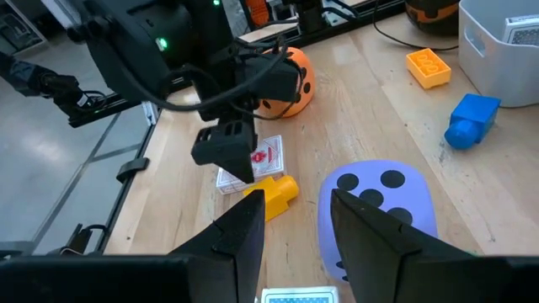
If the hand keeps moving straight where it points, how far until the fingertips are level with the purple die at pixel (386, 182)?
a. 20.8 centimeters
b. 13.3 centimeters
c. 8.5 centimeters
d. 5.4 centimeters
c

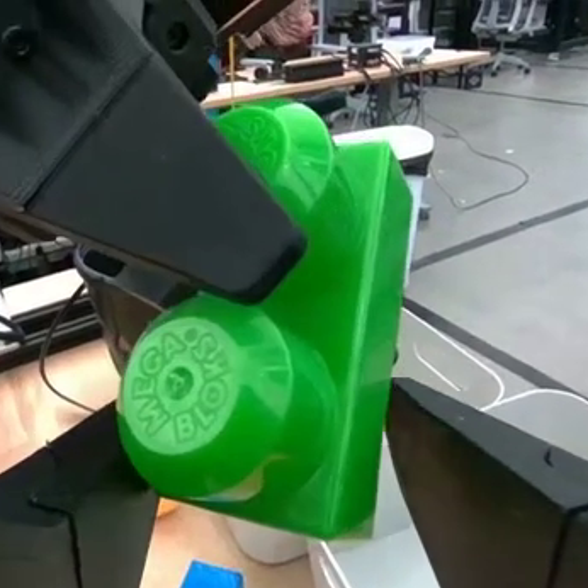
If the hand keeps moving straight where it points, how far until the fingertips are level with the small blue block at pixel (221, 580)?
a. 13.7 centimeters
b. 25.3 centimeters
a

